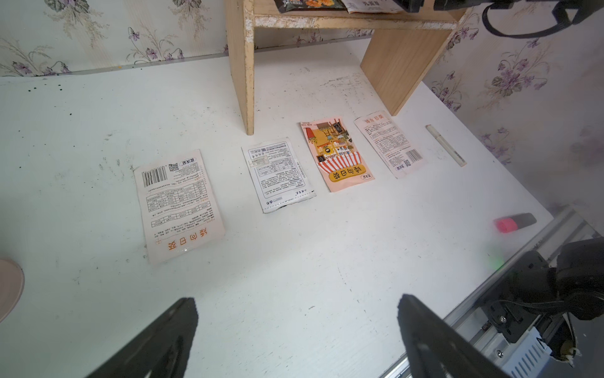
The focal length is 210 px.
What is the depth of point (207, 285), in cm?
31.4
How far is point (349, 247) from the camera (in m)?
0.381
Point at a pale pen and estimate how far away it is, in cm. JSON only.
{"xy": [446, 146], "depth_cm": 54.6}
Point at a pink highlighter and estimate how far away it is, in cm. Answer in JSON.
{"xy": [514, 221], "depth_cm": 46.3}
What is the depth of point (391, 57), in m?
0.535
